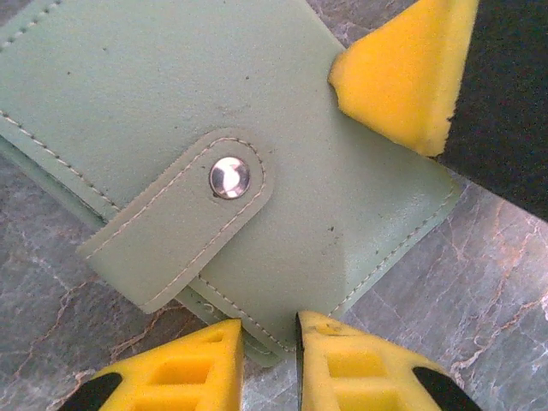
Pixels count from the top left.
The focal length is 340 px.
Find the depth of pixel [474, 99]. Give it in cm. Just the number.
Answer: 6.1
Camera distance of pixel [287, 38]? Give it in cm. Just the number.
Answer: 8.5
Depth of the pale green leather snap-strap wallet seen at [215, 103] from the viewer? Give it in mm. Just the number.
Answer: 81
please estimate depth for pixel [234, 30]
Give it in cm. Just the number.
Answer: 8.0
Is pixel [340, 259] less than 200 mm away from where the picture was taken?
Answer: Yep.
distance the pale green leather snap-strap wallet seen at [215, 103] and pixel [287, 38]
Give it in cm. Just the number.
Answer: 2.5
